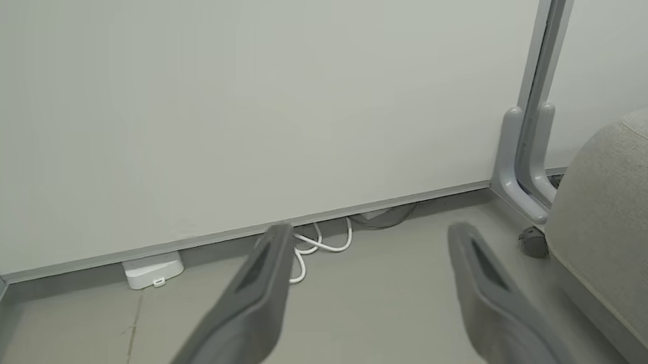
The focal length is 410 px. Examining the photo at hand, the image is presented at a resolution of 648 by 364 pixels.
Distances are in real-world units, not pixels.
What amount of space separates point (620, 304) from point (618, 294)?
0.042 ft

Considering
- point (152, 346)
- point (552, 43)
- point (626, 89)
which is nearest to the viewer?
point (152, 346)

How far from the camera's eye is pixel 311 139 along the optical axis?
2.317 ft

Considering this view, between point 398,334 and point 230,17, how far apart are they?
524mm

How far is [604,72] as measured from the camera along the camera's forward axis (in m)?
0.769

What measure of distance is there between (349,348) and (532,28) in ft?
2.055

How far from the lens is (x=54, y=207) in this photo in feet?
2.193

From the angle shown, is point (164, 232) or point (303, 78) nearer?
point (303, 78)

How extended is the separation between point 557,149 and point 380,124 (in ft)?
1.439

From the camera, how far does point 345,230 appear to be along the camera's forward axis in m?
0.857

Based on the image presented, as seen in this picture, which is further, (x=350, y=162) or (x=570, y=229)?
(x=350, y=162)

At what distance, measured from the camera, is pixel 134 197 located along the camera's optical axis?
0.689 meters

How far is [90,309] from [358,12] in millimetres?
654

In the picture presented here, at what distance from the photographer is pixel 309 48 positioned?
0.629m

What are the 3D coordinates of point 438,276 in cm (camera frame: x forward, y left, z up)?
(72.3, -21.0, -17.4)

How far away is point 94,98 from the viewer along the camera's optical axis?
23.73 inches

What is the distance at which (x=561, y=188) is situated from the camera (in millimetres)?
573

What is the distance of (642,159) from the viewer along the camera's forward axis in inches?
17.25

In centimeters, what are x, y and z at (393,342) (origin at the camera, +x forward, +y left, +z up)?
(61.4, -10.9, -25.0)

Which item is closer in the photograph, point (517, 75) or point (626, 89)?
point (517, 75)

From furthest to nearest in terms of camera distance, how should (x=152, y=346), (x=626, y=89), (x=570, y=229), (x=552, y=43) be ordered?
1. (x=626, y=89)
2. (x=552, y=43)
3. (x=152, y=346)
4. (x=570, y=229)

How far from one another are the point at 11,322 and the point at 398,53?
2.541ft

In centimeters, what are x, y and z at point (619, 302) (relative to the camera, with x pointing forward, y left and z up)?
(46.6, -37.8, -15.4)
